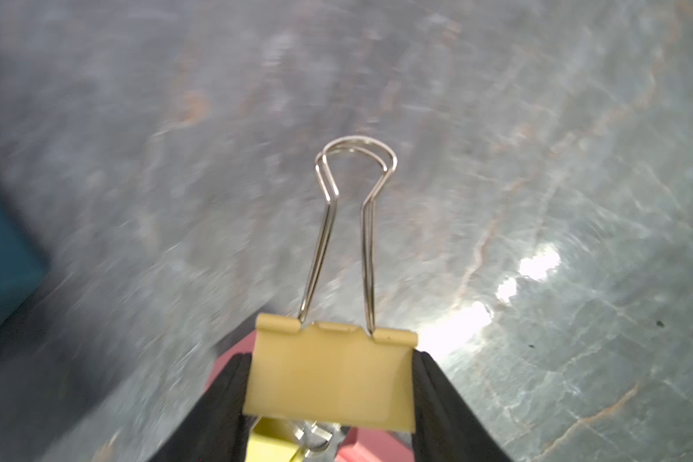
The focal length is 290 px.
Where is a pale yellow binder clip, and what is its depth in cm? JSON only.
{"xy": [328, 371], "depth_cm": 8.8}
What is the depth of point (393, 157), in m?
0.15
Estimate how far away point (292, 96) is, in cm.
15.7
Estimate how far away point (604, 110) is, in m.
0.13
